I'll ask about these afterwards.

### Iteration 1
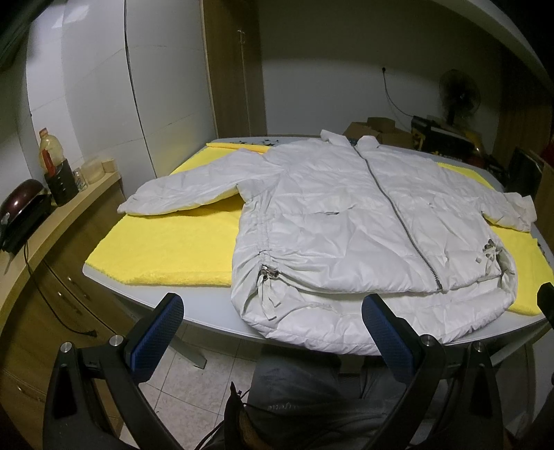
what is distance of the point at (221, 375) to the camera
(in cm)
78.1 centimetres

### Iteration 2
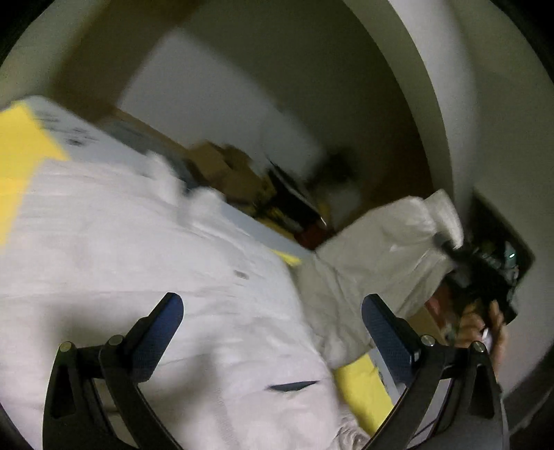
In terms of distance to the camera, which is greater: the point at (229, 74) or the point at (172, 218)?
the point at (229, 74)
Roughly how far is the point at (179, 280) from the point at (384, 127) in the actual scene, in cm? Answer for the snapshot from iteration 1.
186.3 centimetres
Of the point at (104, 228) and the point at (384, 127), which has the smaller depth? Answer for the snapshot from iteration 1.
the point at (104, 228)

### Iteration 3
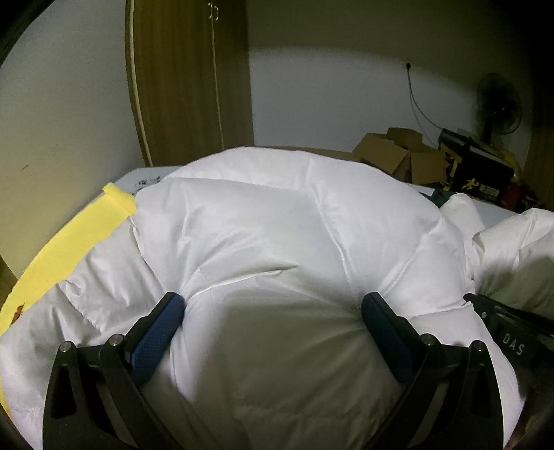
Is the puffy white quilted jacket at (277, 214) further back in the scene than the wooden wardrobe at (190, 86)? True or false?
false

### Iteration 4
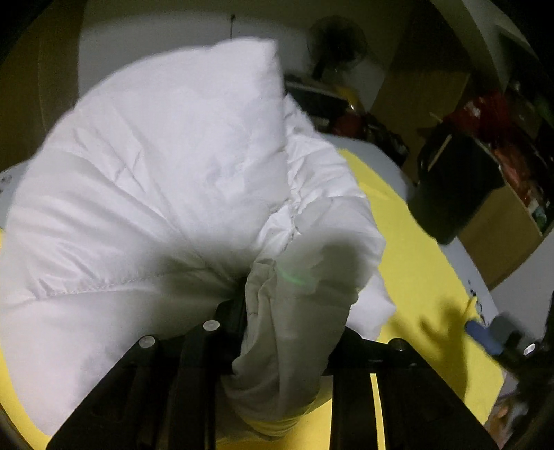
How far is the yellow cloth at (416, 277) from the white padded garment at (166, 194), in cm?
34.7 centimetres
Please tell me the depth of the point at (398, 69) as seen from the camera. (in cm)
129.3 centimetres
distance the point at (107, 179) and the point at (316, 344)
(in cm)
16.9 centimetres

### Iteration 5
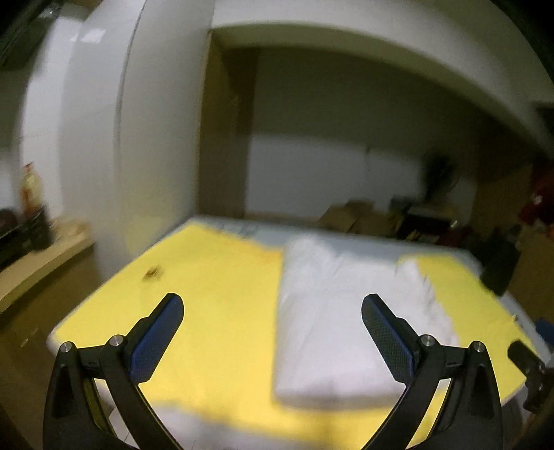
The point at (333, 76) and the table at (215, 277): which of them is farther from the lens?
the point at (333, 76)
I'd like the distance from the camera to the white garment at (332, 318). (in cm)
27.2 centimetres
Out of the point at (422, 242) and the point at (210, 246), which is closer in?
the point at (210, 246)
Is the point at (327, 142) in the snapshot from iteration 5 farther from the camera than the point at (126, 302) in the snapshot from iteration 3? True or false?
true
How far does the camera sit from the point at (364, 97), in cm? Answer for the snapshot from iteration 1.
153.2 centimetres
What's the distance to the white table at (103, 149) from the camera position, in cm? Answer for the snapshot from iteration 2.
37.8 centimetres
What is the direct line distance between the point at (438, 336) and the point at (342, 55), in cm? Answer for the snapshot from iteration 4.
162.0 centimetres
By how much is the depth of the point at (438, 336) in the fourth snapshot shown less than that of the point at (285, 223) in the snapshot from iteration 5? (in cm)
172.5 centimetres
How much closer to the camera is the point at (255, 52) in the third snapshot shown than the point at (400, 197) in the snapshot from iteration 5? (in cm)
70.9 centimetres
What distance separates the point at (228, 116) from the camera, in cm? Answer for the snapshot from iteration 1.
98.4 centimetres
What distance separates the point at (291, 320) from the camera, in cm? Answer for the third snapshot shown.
9.6 centimetres
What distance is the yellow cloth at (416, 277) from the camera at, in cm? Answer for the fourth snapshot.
27.8 centimetres
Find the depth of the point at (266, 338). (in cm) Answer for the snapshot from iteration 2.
34.4 centimetres
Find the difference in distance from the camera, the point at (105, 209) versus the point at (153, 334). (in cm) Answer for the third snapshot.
27.2 centimetres
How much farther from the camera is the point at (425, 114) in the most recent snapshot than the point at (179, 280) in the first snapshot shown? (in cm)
111.6 centimetres
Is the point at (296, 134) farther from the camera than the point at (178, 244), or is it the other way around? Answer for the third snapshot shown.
the point at (296, 134)
